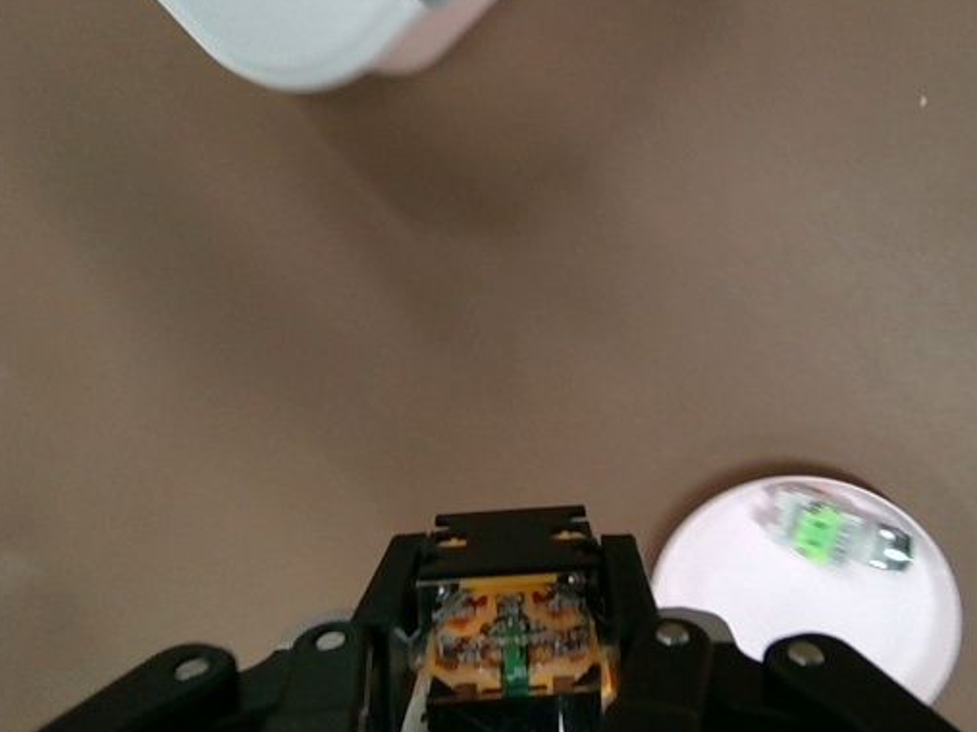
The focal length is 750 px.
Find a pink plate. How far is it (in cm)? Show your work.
Pixel: (752, 569)
Opposite edges: (672, 537), (961, 613)
Size in the image = √((961 − 672)² + (613 − 537)²) = 299 px
Real size ≈ 17.7 cm
Depth = focal length × real size / size in the image = 750 × 17.7 / 299 = 44.4 cm
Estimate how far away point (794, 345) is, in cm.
45.6
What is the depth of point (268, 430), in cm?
51.8
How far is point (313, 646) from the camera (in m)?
0.114
